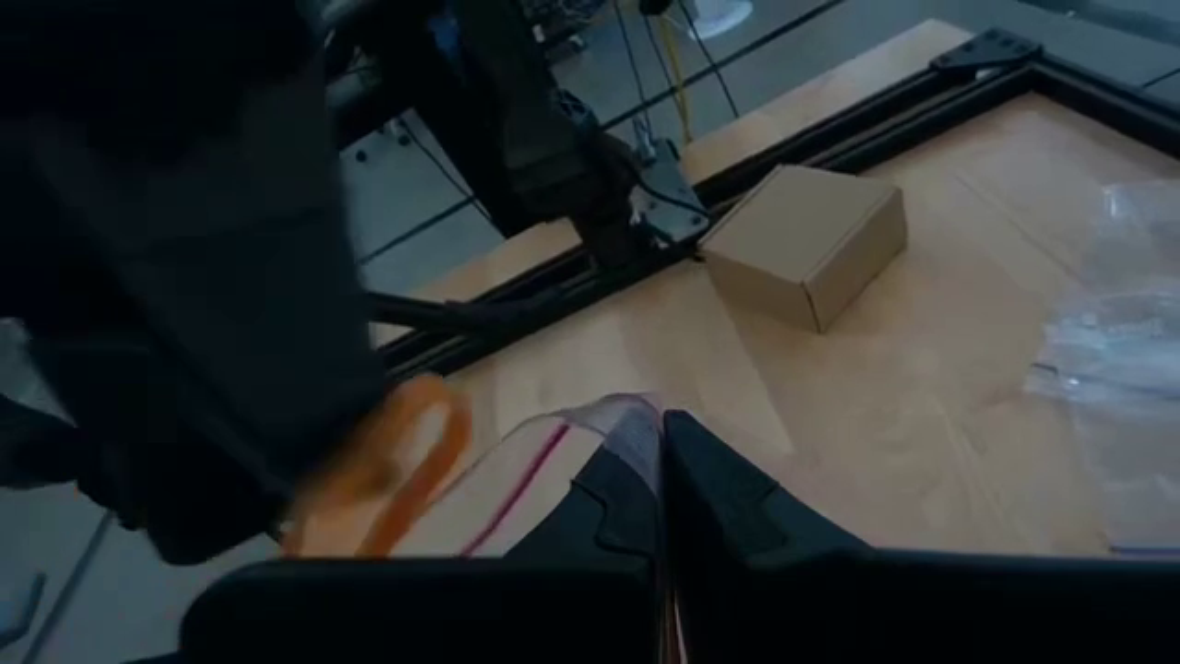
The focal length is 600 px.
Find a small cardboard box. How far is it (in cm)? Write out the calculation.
Location: (801, 246)
Edges: (746, 304), (863, 179)
Apparent size = sqrt((863 - 746)^2 + (304 - 179)^2) = 171 px
Actual size ≈ 12.2 cm
Depth = focal length * actual size / apparent size = 600 * 12.2 / 171 = 42.8 cm
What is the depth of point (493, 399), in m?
0.541
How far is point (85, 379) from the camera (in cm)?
10.9
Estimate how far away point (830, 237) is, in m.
0.409
